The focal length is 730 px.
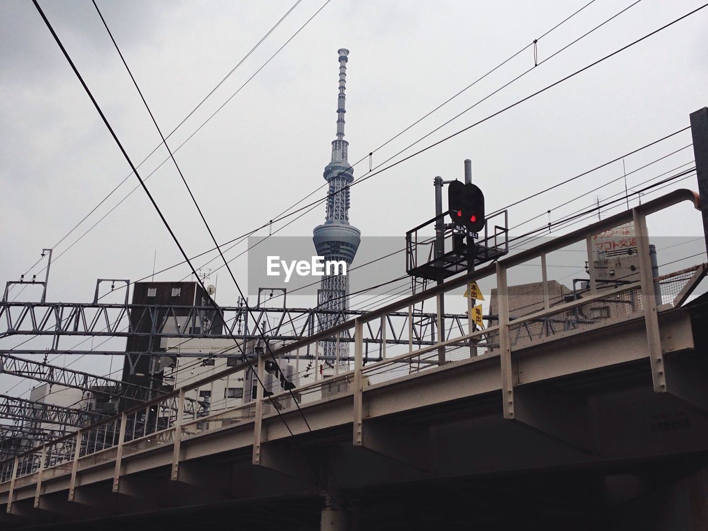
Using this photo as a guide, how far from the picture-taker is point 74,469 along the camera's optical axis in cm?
2417

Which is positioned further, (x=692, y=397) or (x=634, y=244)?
(x=634, y=244)

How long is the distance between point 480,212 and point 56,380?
121 feet

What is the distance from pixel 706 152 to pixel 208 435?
1233 cm

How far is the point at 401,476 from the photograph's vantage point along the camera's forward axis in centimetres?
1416

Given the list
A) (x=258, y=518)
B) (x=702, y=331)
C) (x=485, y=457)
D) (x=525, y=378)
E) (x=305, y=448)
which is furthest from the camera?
(x=258, y=518)

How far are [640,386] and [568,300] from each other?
11101 millimetres

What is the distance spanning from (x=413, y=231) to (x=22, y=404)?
138 ft

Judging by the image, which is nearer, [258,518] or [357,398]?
[357,398]

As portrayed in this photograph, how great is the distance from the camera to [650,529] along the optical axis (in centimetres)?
1242

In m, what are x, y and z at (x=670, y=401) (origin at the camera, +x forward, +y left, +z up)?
(10.08, -4.40, -1.88)

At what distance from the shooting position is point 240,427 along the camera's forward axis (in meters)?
15.9

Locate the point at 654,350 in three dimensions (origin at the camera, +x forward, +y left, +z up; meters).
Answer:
(8.61, -3.56, -1.01)

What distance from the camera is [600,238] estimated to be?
3988cm

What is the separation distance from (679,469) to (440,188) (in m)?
10.6

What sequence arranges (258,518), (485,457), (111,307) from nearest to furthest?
(485,457), (258,518), (111,307)

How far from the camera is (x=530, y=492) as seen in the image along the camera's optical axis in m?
16.3

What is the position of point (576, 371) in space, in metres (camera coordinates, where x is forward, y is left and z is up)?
(9.50, -2.91, -1.39)

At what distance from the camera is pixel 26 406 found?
171ft

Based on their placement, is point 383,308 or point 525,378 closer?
point 525,378

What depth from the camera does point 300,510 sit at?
20875 millimetres

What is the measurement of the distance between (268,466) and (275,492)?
2.37m

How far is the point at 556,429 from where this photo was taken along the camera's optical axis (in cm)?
1059
